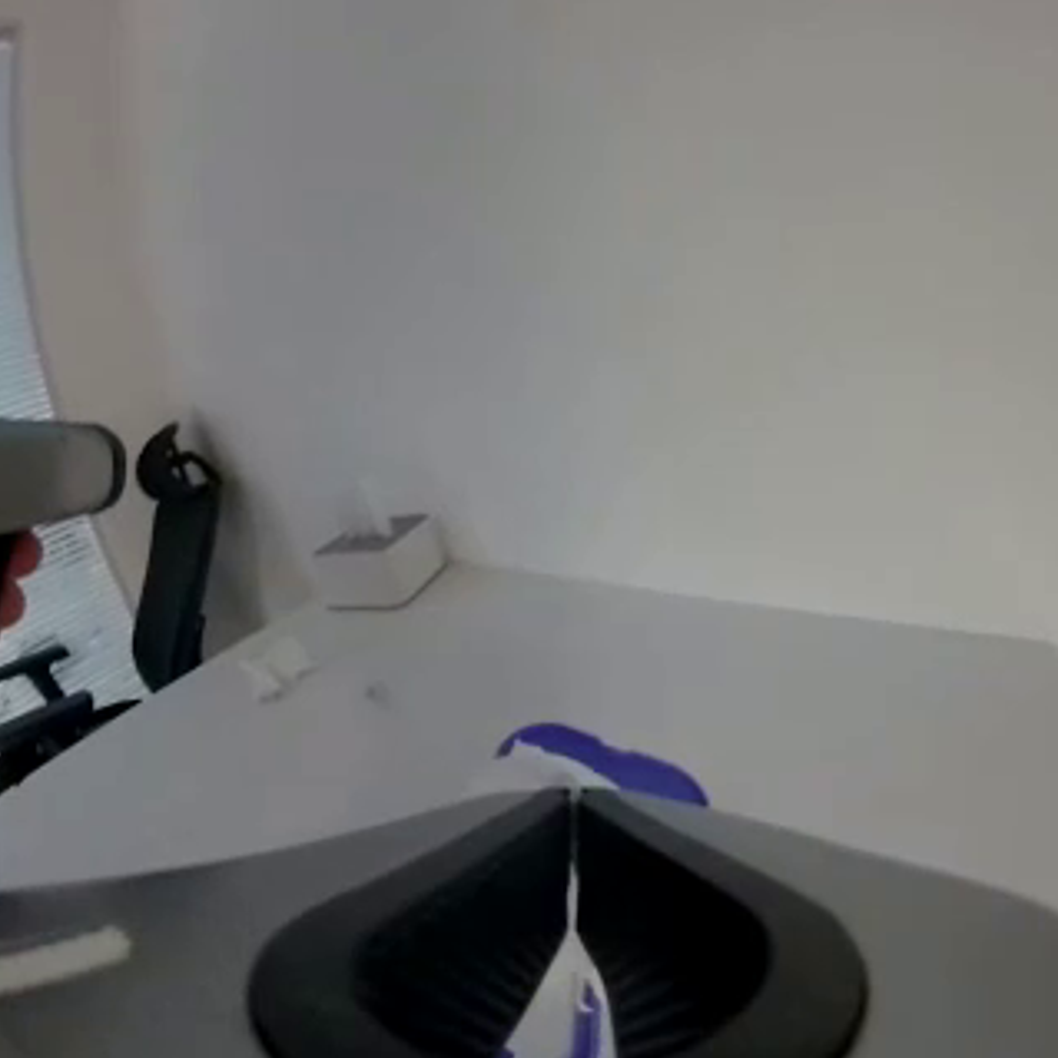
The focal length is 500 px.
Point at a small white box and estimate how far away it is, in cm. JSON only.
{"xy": [379, 555], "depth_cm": 52.7}
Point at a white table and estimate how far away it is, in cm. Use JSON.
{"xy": [903, 741], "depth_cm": 27.0}
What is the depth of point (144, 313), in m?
0.935
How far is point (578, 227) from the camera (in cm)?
36.4
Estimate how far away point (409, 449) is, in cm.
58.9
